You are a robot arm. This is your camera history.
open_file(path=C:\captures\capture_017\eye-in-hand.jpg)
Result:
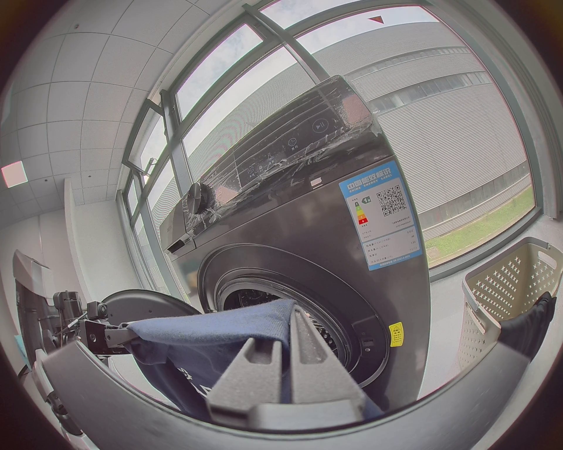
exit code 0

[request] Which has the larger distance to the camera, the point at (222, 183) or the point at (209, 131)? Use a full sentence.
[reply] For the point at (222, 183) versus the point at (209, 131), the deeper object is the point at (209, 131).
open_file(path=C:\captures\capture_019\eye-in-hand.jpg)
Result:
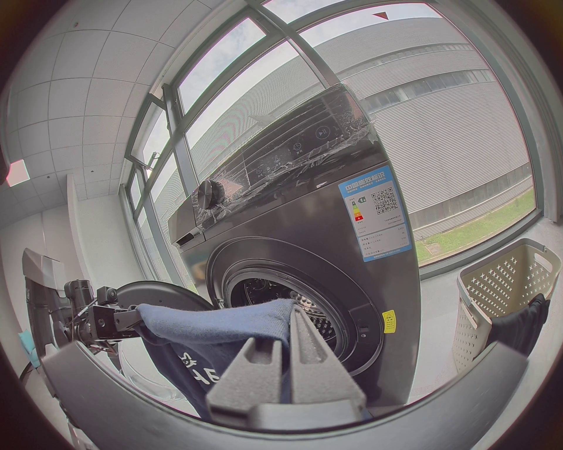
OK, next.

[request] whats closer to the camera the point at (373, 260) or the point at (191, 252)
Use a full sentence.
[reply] Weighing the point at (373, 260) against the point at (191, 252) for camera distance, the nearer is the point at (373, 260).
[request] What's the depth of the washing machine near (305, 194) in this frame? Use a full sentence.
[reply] Relative to the camera, the washing machine near (305, 194) sits at a depth of 19.9 centimeters.
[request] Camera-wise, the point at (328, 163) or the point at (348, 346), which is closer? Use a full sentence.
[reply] The nearer to the camera, of the point at (328, 163) and the point at (348, 346), is the point at (328, 163).
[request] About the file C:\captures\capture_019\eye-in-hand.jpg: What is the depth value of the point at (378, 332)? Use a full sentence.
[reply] The depth of the point at (378, 332) is 19.9 centimeters.
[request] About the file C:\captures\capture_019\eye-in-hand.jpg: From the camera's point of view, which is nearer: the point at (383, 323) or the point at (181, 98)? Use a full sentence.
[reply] Of the point at (383, 323) and the point at (181, 98), the camera is closer to the point at (383, 323).
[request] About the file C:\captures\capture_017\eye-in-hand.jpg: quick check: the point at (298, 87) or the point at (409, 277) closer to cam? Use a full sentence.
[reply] Between the point at (298, 87) and the point at (409, 277), the lens is nearest to the point at (409, 277).
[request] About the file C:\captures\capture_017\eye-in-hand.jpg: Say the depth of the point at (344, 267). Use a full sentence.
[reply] The estimated depth of the point at (344, 267) from the camera is 17.5 centimeters.
